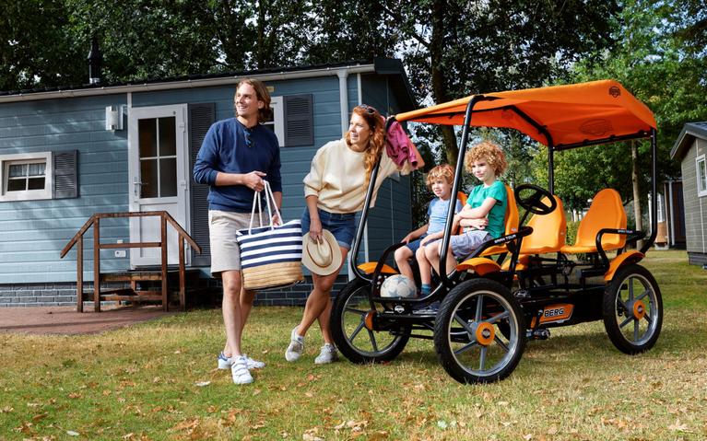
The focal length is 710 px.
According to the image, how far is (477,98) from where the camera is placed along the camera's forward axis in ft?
14.5

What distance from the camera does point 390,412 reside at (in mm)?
3625

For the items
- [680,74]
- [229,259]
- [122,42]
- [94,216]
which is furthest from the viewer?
[680,74]

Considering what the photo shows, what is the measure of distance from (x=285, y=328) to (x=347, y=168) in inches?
121

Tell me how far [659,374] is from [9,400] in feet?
13.1

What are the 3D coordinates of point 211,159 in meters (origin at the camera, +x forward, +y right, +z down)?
(4.52, -0.90, -0.39)

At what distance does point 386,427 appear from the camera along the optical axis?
3.39 meters

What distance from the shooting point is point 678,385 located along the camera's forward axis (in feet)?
13.4

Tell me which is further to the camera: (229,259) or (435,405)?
(229,259)

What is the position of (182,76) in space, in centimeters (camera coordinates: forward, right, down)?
(1039, -251, -211)

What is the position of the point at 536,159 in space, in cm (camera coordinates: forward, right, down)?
(3466, 892, -297)

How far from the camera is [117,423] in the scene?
3684mm

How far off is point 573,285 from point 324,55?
46.6ft

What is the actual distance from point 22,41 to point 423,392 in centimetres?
1990

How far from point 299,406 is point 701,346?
3.37 m

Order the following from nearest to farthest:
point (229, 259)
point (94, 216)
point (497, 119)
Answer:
point (229, 259) < point (497, 119) < point (94, 216)

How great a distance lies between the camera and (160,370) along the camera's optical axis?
5.09 metres

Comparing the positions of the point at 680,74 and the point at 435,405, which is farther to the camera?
the point at 680,74

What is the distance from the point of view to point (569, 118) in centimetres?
551

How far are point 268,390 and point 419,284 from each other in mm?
1453

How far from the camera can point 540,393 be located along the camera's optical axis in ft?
13.0

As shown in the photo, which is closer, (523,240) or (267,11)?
(523,240)

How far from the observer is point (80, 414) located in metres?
3.88
